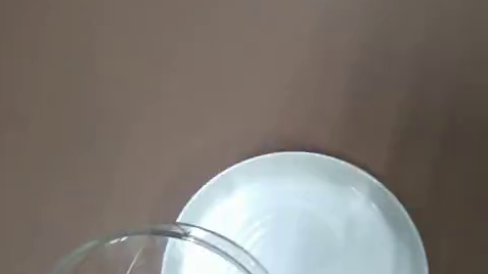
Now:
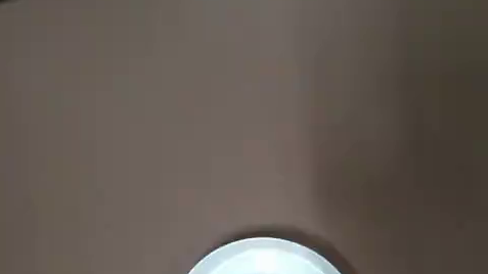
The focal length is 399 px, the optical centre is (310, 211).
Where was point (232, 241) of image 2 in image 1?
[283, 151]
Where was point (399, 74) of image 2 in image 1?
out of view
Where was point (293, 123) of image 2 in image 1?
[406, 14]
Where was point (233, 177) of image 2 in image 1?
[307, 66]
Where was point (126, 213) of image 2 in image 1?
[150, 77]
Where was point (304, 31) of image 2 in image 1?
out of view
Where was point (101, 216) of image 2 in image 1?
[115, 73]
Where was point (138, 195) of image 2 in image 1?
[172, 58]
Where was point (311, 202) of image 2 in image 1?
[401, 126]
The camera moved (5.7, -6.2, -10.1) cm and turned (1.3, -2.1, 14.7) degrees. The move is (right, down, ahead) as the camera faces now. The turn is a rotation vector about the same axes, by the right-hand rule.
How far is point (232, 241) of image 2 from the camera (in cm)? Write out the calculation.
Same point in image 1: (283, 151)
Lens distortion: small
With the camera's turn undone = (283, 151) rotated by (-1.3, 2.1, -14.7) degrees = (284, 167)
Disparity in y = 167 − 241 = -74 px
Pixels from centre = 167 − 211 = -44 px
Depth = (focal length × move down − pixels from centre × move ahead) / disparity = (399 × (-6.2) − (-44) × (-10.1)) / (-74) = (-2473.8 − 444.4) / (-74) = -2918.2 / (-74) = 39.4 cm
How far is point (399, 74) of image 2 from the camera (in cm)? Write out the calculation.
Same point in image 1: out of view, so can't triangulate
Estimated depth ≈ 37.0 cm
